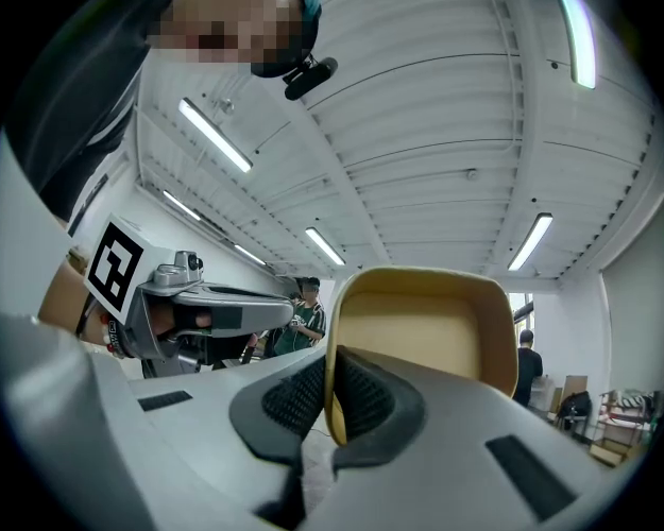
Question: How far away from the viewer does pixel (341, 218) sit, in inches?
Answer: It's about 114.0 in away.

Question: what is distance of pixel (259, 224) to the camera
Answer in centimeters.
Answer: The camera is 389.3 cm from pixel (259, 224).

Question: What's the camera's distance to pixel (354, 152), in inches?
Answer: That's 67.1 in.

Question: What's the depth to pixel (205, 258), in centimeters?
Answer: The camera is 433.6 cm from pixel (205, 258).

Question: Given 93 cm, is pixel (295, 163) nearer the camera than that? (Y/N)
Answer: N

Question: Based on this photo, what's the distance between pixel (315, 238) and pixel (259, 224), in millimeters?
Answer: It's about 1829 mm.

